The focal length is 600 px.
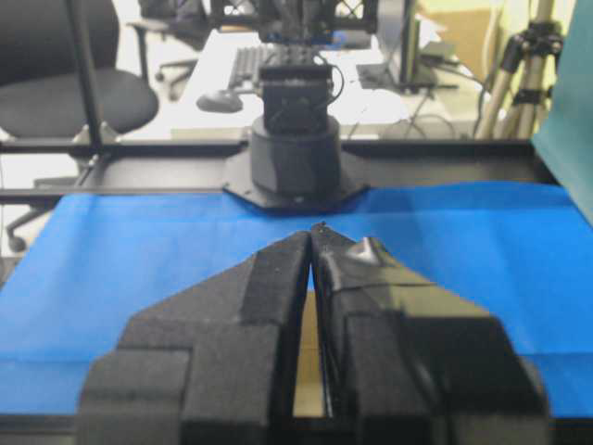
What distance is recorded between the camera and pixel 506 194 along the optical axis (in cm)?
80.9

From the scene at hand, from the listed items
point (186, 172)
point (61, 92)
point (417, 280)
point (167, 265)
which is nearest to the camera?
point (417, 280)

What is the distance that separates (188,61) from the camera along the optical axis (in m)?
3.692

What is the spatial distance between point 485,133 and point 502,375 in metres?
1.150

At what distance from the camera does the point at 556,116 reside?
2.989ft

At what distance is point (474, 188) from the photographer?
81.7cm

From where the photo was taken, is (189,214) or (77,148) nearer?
(189,214)

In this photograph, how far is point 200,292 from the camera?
0.101 metres

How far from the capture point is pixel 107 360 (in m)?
0.082

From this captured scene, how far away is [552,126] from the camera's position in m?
0.910

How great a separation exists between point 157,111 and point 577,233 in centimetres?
156.5

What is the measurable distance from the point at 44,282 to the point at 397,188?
0.466 metres

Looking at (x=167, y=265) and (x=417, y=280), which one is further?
(x=167, y=265)

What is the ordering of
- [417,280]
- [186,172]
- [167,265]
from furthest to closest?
[186,172] > [167,265] > [417,280]

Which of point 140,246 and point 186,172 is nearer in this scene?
point 140,246

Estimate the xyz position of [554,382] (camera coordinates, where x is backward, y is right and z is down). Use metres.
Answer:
(-0.529, 0.230, 0.133)

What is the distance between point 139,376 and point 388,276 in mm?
50

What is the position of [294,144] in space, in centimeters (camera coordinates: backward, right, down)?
(-77.4, 0.1, -11.1)

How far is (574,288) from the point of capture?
2.118 feet

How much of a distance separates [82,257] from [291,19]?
0.372m

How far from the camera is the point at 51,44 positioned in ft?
6.794

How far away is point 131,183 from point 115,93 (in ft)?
3.885

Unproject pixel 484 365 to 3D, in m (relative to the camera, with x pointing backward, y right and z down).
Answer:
(-0.079, 0.025, 0.018)
